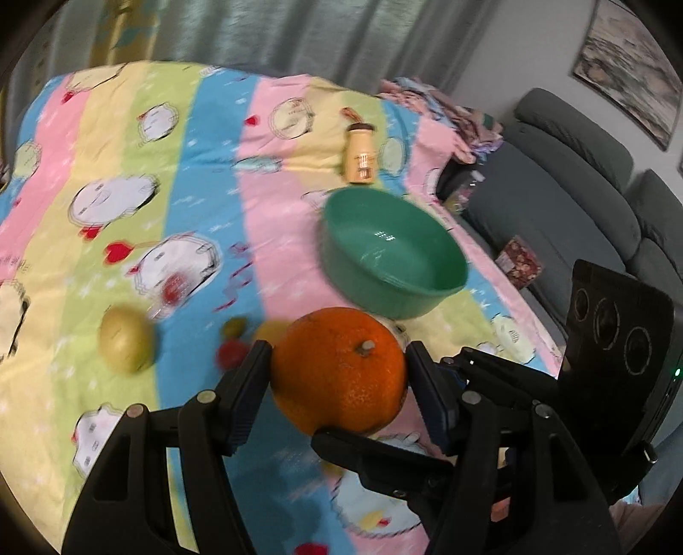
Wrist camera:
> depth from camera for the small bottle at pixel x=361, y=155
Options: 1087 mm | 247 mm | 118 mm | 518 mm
518 mm
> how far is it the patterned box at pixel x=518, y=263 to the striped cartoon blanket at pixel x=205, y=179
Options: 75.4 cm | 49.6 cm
75.4 cm
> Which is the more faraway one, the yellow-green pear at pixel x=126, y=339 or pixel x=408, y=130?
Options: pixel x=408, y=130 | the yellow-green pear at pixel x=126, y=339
pixel x=408, y=130
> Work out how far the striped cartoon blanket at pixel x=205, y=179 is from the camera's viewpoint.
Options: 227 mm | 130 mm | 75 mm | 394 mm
394 mm
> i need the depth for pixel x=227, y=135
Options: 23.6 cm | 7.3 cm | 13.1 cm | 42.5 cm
42.5 cm
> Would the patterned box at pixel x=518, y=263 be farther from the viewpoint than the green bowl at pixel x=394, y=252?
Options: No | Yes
Yes
